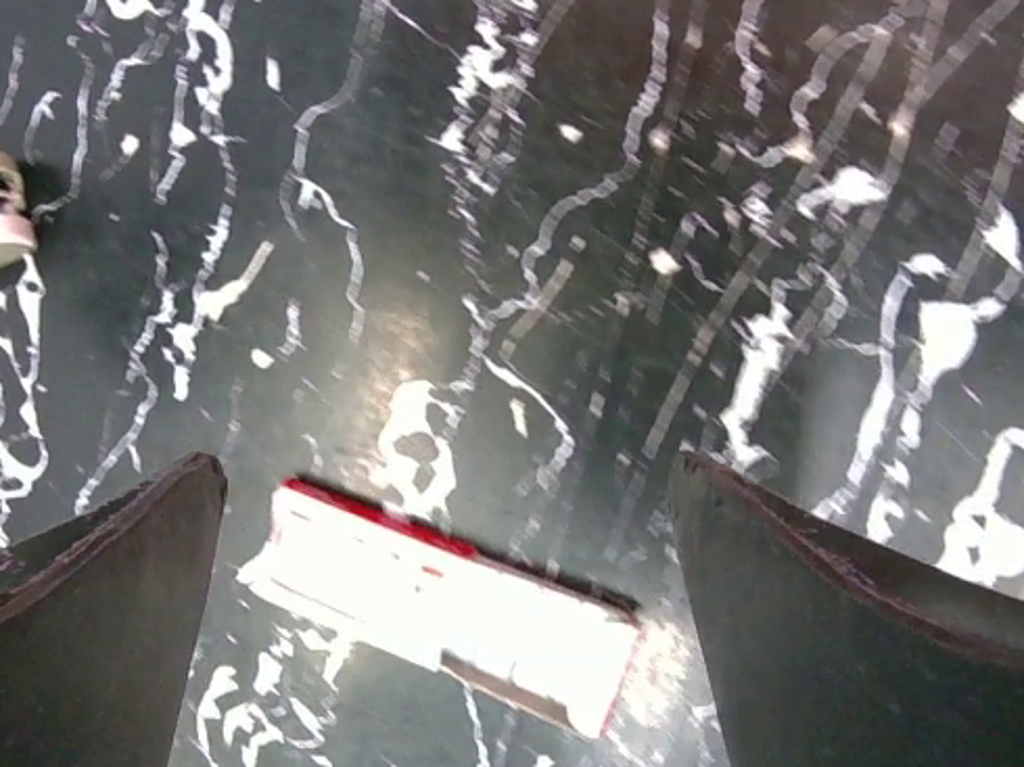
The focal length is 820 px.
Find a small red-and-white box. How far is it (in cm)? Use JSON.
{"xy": [439, 602], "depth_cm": 25.8}
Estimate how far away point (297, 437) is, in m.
0.279
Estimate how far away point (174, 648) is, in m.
0.123
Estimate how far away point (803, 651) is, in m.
0.094
